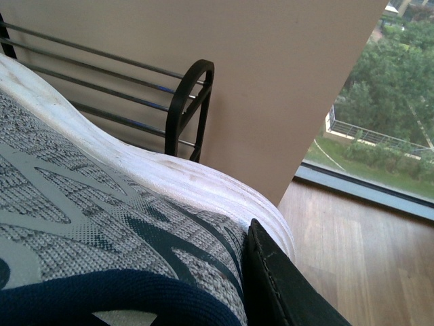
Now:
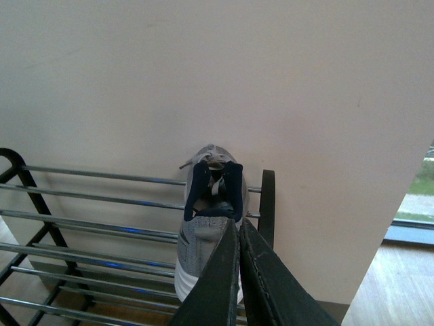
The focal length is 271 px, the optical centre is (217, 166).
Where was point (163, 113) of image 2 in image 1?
[164, 29]
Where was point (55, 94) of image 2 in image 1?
out of view
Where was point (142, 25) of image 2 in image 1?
out of view
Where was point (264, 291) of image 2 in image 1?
on the gripper
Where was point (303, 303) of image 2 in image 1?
on the gripper
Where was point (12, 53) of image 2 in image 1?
out of view
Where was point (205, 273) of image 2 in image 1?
on the gripper
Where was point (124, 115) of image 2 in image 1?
[121, 21]
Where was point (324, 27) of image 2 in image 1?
out of view
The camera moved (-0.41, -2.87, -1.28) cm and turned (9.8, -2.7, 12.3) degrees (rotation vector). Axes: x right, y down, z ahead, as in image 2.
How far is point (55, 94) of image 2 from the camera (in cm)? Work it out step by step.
Same point in image 1: out of view, so can't triangulate
Estimated depth ~ 46.9 cm
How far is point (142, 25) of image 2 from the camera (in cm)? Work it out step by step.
Same point in image 1: out of view, so can't triangulate
Estimated depth ~ 38.8 cm
